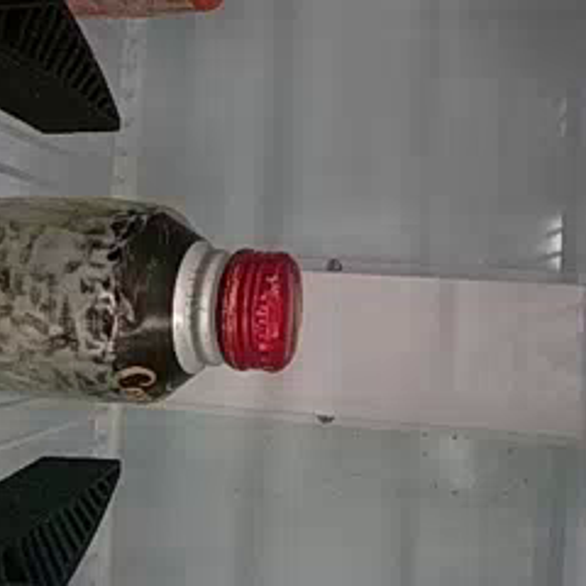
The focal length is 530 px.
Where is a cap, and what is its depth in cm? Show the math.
Location: (260, 286)
Endpoints: (260, 252), (260, 369)
Apparent size = 369 − 252 = 117 px
Actual size ≈ 3.5 cm
Depth = focal length × actual size / apparent size = 530 × 3.5 / 117 = 15.9 cm
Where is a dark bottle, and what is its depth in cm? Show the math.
Location: (69, 299)
Endpoints: (83, 395), (97, 200)
Apparent size = √((97 − 83)² + (395 − 200)²) = 196 px
Actual size ≈ 5.8 cm
Depth = focal length × actual size / apparent size = 530 × 5.8 / 196 = 15.7 cm
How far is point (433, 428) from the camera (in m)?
0.303
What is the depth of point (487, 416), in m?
0.296
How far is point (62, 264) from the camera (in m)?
0.146
